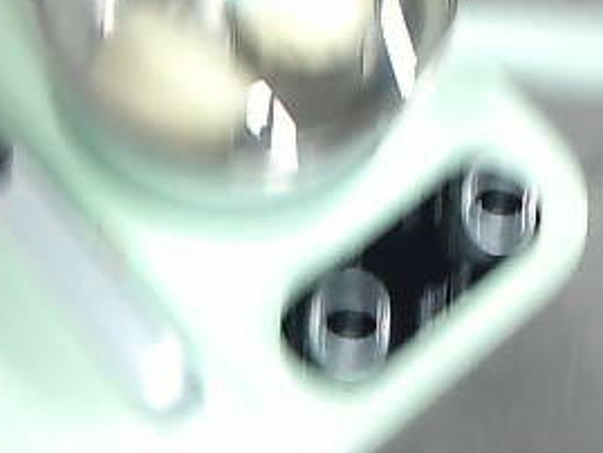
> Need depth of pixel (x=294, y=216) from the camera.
41.6 centimeters
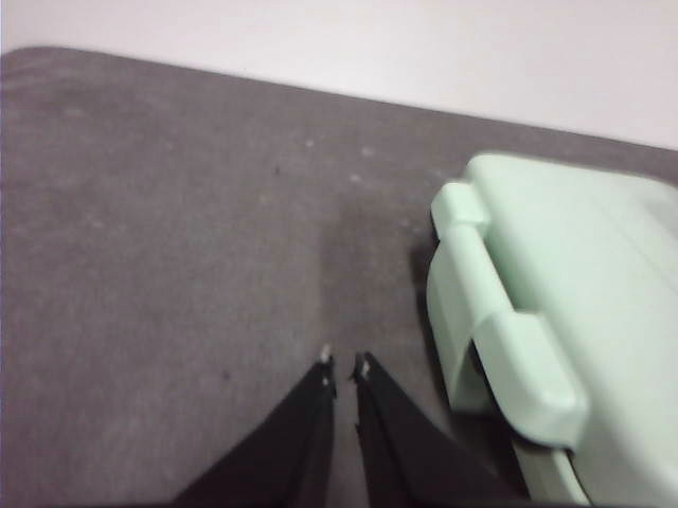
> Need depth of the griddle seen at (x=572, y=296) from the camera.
21.3 centimeters
